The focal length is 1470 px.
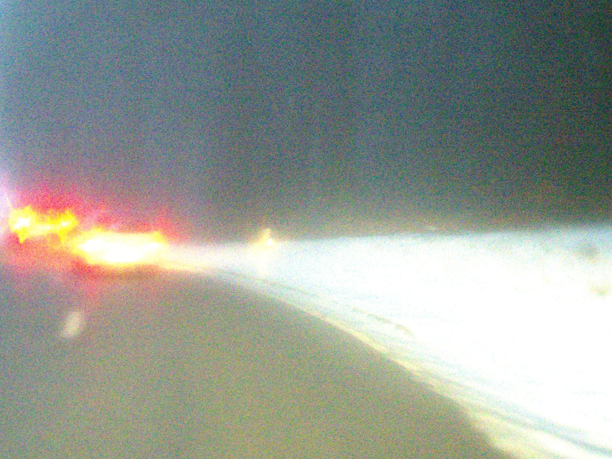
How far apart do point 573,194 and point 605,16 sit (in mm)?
3210

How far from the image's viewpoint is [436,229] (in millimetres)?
31247

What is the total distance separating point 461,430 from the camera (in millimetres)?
9527

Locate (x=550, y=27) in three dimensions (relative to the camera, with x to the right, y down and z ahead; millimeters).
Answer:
(4229, -3464, 25321)

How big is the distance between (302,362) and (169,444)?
5.26m

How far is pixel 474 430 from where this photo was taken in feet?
31.4

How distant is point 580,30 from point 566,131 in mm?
3167

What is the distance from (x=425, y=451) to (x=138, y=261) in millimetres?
21206

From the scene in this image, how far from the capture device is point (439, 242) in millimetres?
26713

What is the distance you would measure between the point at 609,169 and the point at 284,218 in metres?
8.07

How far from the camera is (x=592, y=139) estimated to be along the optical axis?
24599 millimetres

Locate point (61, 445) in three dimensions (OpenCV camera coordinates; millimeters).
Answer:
(-1482, 1296, 8896)

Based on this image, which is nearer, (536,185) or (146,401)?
(146,401)

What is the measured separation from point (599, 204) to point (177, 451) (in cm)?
1671

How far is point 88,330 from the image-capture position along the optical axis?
55.9 ft

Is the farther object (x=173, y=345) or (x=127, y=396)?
(x=173, y=345)

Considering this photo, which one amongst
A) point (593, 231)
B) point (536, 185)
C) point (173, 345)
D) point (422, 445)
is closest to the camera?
point (422, 445)

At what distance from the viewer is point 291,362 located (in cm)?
1404

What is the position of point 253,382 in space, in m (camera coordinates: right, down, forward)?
(-0.44, 1.27, 12.36)

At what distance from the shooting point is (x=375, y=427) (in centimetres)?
978

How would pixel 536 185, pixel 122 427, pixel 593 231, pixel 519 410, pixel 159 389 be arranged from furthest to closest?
pixel 536 185 → pixel 593 231 → pixel 159 389 → pixel 519 410 → pixel 122 427

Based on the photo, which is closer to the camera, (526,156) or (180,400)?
(180,400)

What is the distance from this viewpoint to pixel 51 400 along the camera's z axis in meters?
10.9
